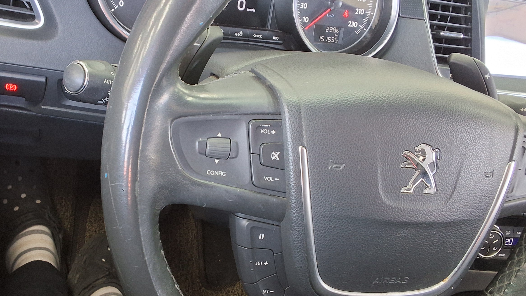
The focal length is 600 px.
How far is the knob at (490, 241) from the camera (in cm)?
74.0
